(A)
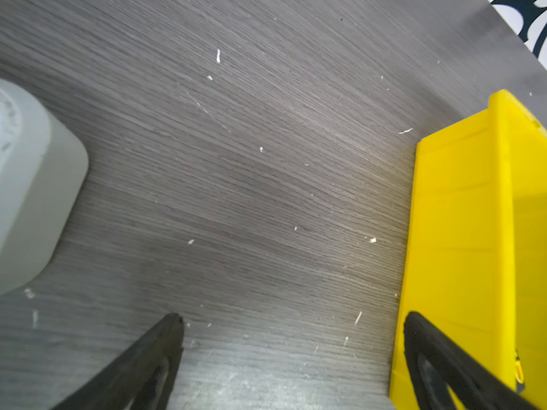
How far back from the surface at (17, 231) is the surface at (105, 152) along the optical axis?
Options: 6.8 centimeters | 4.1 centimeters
4.1 centimeters
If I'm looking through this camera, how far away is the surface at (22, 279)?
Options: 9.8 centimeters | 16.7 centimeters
9.8 centimeters
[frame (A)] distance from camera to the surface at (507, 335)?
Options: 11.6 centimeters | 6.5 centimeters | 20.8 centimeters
11.6 centimeters
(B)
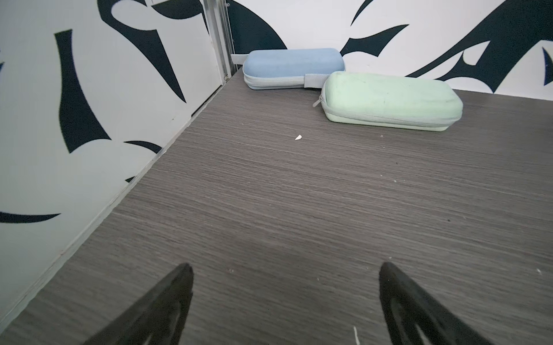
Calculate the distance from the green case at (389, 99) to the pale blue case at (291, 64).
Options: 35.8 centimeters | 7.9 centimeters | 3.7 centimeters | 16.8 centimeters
16.8 centimeters
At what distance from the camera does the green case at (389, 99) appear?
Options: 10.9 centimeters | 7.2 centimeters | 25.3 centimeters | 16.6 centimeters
25.3 centimeters
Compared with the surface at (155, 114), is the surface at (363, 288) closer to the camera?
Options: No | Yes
Yes
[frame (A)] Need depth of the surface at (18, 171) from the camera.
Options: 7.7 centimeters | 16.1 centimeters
7.7 centimeters
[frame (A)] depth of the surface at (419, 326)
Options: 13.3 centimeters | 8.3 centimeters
8.3 centimeters
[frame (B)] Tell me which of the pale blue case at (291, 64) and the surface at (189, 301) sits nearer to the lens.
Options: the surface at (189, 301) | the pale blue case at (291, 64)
the surface at (189, 301)
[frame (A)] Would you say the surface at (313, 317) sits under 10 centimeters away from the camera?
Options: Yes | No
No
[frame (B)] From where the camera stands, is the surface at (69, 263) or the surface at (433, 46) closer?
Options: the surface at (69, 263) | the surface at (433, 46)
the surface at (69, 263)
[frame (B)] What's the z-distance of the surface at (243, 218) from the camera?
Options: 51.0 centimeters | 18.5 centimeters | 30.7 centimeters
18.5 centimeters
